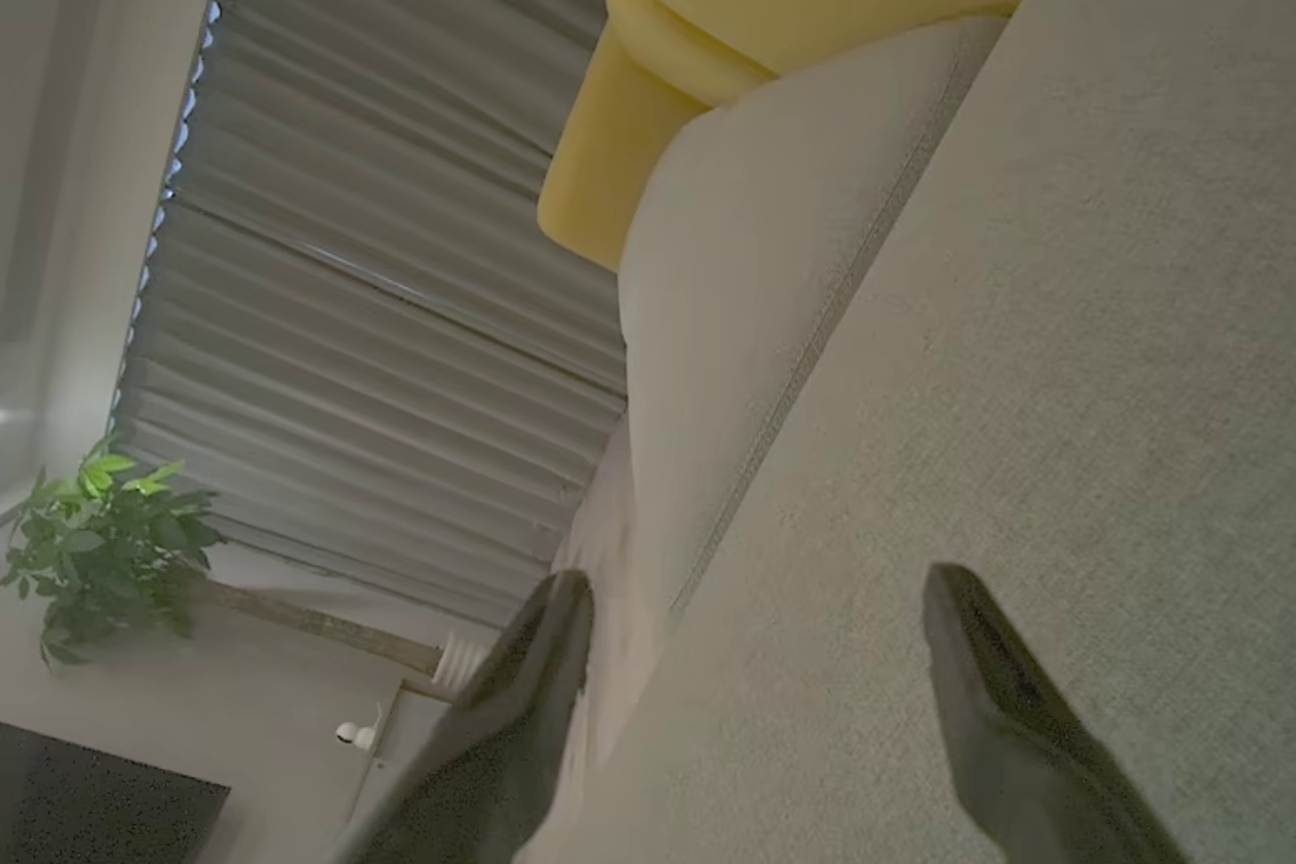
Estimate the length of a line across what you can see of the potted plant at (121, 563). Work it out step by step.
Actual size ≈ 66.0 cm
Opposite edges: (70, 476), (160, 629)
Size in pixels = sqrt((160 - 70)^2 + (629 - 476)^2) = 178 px
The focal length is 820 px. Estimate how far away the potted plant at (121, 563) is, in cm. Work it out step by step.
Distance from the camera = focal length * actual size / size in pixels = 820 * 66.0 / 178 = 304.0 cm
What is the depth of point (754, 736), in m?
0.307
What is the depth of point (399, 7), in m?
3.139
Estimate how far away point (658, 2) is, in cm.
146.3
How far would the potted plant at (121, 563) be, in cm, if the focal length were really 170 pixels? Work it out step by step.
Distance from the camera = focal length * actual size / size in pixels = 170 * 66.0 / 178 = 63.0 cm
